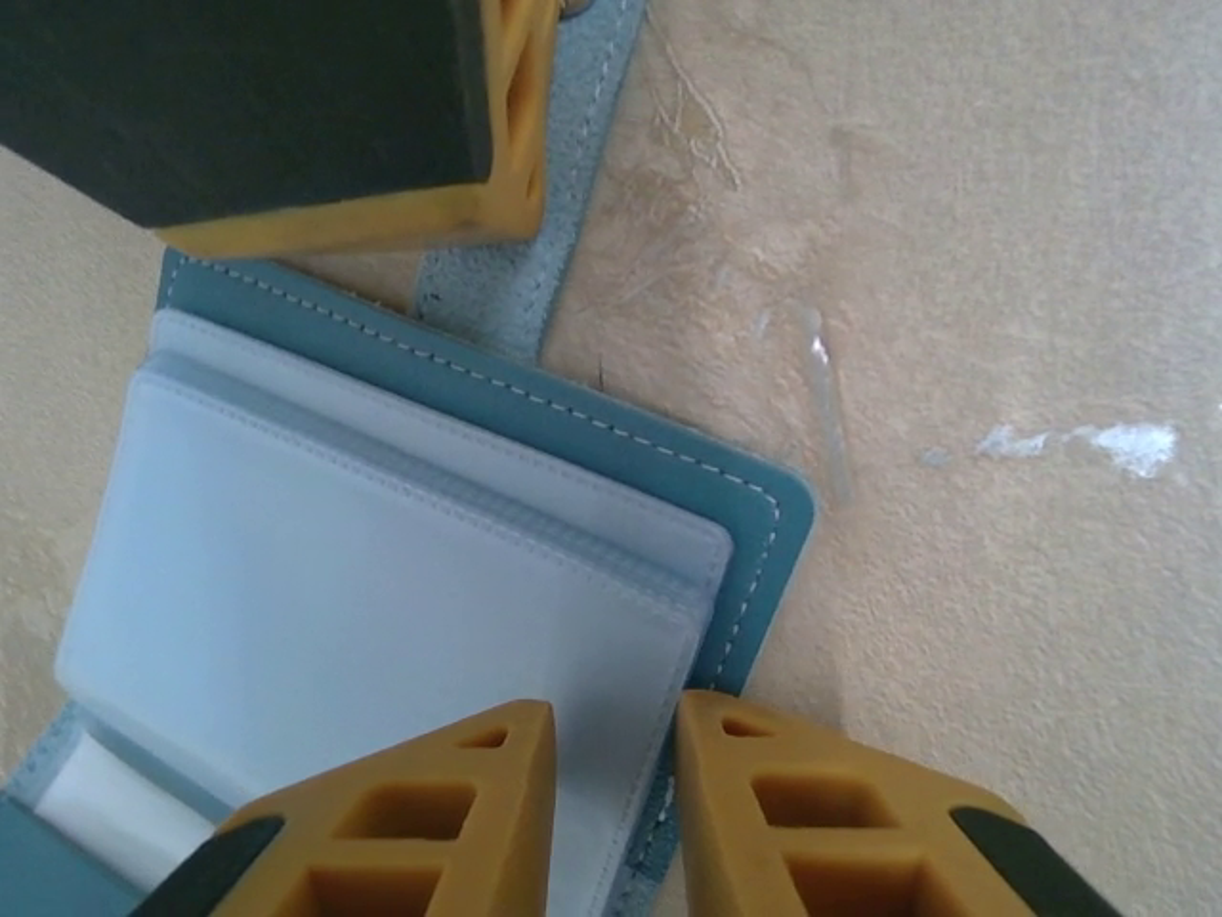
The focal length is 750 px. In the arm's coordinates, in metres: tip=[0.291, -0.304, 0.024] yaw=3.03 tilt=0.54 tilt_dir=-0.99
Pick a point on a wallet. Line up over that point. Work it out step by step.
Wallet: pixel (375, 533)
Where the gripper would land: (609, 725)
Error right in the image ≈ -0.033 m
Error up in the image ≈ 0.022 m
Image right, in the arm's axes = (cos(yaw), sin(yaw)) = (cos(3.03), sin(3.03)) = (-0.994, 0.111)
Image up, in the arm's axes = (-sin(yaw), cos(yaw)) = (-0.111, -0.994)
Move = error right · image right + error up · image up = -0.033 · (-0.994, 0.111) + 0.022 · (-0.111, -0.994) = (0.030, -0.026) m
Goal = tip + move = (0.291, -0.304) + (0.030, -0.026) = (0.321, -0.330) m
Length of the move = √(0.030² + (-0.026)²) = 0.040 m
Lined up already (within 0.02 m)? 0.040 ≥ 0.02, so no
